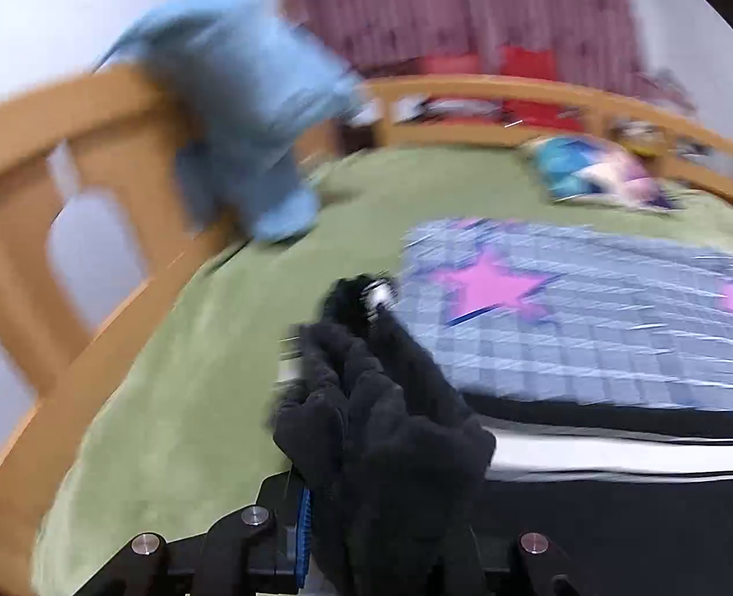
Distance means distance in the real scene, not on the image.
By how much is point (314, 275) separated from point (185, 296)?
193 mm

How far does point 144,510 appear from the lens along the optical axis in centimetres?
20.6

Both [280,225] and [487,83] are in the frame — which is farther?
[487,83]

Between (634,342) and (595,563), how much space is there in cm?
25.7

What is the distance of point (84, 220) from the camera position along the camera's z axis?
338 mm

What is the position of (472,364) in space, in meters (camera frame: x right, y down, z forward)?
(0.101, 0.061, 0.325)

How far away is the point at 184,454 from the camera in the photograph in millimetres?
259

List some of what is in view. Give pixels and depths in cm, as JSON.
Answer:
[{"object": "green bed cover", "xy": [181, 359], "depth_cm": 37.5}, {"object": "colourful cushion", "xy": [592, 176], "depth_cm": 64.1}, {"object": "grey checked blanket", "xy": [633, 313], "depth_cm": 35.9}]

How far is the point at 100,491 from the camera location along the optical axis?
0.687 feet

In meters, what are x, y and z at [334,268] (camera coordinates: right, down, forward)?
(-0.045, -0.043, 0.510)

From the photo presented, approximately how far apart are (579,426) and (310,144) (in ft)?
3.449

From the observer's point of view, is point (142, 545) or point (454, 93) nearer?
point (142, 545)

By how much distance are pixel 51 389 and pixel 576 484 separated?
1.676 ft

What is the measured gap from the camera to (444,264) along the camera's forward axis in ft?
1.555

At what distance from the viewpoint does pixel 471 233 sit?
50.8 cm

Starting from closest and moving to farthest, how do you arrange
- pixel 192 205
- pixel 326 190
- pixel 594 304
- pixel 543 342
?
pixel 543 342
pixel 594 304
pixel 192 205
pixel 326 190

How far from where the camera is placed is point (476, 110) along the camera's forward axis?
165.6 centimetres

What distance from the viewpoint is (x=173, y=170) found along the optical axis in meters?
0.503
